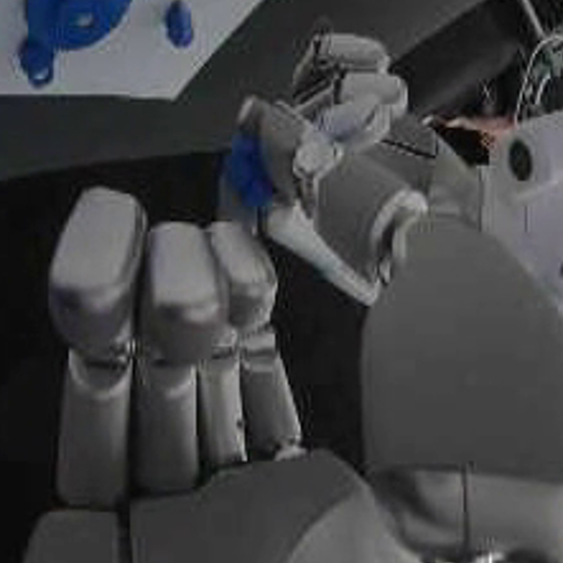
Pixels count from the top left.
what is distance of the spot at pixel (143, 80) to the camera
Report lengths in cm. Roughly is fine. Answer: 26 cm
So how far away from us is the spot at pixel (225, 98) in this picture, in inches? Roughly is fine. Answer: 16 in
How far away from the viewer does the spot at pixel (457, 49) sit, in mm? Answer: 1136 mm
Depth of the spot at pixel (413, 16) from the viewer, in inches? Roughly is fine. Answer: 17 in
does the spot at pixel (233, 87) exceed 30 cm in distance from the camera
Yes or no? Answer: Yes
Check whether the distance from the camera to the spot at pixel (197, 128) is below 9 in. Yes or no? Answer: No
